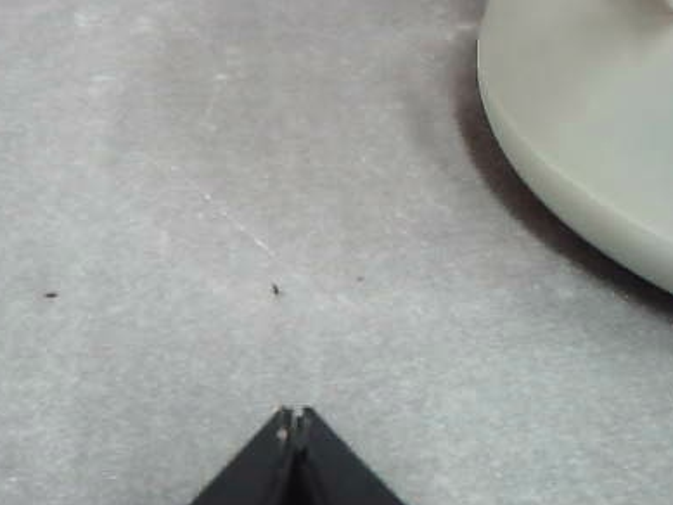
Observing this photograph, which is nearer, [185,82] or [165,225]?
[165,225]

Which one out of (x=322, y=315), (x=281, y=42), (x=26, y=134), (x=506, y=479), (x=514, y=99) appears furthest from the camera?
(x=281, y=42)

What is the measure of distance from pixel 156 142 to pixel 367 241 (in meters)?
0.10

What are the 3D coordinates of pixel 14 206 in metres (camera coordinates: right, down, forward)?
(-0.115, -0.016, 0.277)

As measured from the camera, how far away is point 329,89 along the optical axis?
34.6 cm

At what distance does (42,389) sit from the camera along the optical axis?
220 millimetres

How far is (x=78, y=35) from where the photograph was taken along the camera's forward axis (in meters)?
0.37

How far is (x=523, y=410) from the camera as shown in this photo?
8.84 inches

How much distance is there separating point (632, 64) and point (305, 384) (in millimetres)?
124

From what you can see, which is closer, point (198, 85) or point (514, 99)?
point (514, 99)

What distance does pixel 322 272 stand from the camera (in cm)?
26.1

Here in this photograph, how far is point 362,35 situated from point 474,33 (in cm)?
5.5

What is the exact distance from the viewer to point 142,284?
0.827 feet

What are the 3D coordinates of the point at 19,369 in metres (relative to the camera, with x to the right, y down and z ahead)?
(-0.092, 0.034, 0.224)

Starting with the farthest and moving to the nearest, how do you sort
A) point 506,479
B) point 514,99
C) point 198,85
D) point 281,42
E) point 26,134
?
point 281,42 → point 198,85 → point 26,134 → point 514,99 → point 506,479

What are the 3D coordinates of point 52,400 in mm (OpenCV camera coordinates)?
(-80, 42, 217)

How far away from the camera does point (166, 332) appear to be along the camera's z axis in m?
0.24

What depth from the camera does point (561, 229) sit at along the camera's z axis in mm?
283

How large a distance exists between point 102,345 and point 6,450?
0.136ft

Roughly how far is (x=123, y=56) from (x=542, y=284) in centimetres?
21.6

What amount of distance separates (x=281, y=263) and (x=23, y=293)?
0.08m

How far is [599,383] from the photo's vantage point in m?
0.23

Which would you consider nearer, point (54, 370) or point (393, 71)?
point (54, 370)
